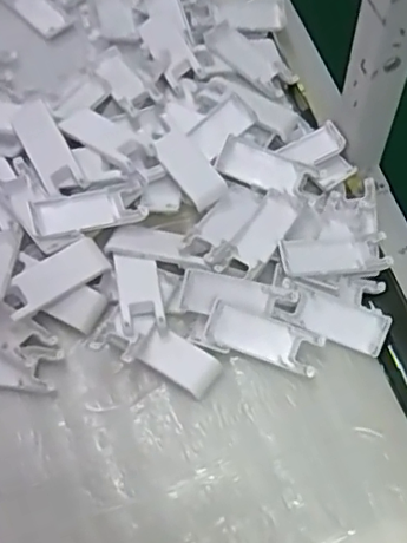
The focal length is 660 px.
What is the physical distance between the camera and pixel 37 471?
0.552m

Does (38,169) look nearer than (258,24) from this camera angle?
Yes

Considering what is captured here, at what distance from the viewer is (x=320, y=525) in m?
0.522

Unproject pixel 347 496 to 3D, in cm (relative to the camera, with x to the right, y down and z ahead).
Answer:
(12.1, 19.0, 53.4)

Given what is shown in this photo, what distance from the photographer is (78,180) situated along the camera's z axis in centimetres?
64.9

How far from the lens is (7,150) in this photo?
0.683m

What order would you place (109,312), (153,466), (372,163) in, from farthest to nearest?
(372,163) > (109,312) > (153,466)

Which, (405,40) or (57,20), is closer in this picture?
(405,40)

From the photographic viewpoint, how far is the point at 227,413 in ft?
1.883

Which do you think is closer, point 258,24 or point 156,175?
point 156,175

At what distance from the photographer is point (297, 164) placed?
66.1cm

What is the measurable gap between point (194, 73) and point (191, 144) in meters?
0.102

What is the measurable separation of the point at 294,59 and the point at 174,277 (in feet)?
1.016

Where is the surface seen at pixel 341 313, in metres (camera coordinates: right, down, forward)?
(0.128, 0.039, 0.601)

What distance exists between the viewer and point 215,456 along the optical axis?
21.89 inches

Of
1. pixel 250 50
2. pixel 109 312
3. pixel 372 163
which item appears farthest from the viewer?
pixel 250 50

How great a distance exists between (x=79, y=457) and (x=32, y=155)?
29.5 centimetres

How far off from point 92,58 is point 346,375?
42.7cm

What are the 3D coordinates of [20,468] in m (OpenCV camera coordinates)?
(-0.151, 0.165, 0.555)

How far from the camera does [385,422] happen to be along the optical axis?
571mm

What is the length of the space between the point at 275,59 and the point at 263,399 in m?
0.387

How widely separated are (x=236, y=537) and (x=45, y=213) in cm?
34.3

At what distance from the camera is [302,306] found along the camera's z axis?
23.82 inches
